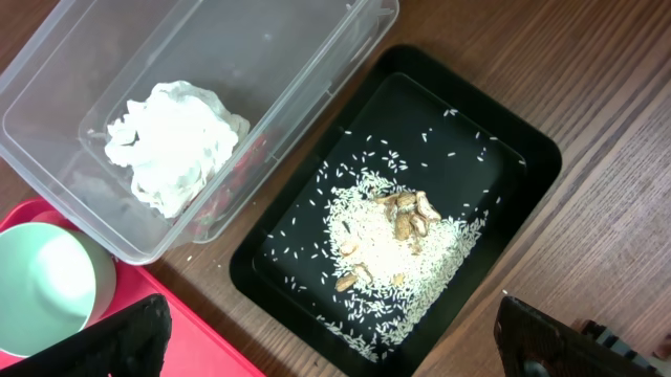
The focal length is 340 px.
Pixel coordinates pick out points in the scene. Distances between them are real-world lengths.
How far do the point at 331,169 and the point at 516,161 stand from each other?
17.9cm

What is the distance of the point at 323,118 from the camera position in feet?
1.123

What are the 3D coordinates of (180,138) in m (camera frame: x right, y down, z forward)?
(-0.137, -0.044, 0.307)

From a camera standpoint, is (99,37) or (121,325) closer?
(121,325)

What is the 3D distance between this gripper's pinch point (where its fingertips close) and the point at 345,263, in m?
0.239

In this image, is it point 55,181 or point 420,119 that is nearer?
point 55,181

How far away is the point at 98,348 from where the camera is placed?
6.7 centimetres

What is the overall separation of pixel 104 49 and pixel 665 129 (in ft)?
1.775

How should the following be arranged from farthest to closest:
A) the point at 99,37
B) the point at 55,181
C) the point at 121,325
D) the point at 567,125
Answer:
1. the point at 567,125
2. the point at 99,37
3. the point at 55,181
4. the point at 121,325

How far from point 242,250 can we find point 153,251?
8.6 cm

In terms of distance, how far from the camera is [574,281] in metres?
0.321

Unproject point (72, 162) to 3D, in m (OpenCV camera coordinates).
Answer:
(-0.242, -0.023, 0.315)

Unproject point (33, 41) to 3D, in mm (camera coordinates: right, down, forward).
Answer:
(-231, -113, 261)

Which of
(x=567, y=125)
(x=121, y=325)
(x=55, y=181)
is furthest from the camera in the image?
(x=567, y=125)

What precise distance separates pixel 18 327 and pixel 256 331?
0.226 meters

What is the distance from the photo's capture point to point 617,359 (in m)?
0.061

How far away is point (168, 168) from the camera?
31.0cm

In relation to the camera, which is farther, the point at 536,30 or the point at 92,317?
the point at 536,30

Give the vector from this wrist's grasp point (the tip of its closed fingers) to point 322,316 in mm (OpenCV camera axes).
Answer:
(-9, 91, 235)

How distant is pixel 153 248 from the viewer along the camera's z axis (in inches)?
10.38

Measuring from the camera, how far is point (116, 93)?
35.2cm

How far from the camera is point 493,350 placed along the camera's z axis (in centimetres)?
32.2

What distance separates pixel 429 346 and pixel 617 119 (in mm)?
282

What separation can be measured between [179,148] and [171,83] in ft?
0.248

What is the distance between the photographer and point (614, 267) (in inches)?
12.57

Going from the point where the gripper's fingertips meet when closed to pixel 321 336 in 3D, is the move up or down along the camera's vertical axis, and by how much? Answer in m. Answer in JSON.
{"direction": "down", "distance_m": 0.107}

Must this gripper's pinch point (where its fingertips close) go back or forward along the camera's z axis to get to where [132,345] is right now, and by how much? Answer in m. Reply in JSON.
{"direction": "back", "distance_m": 0.017}
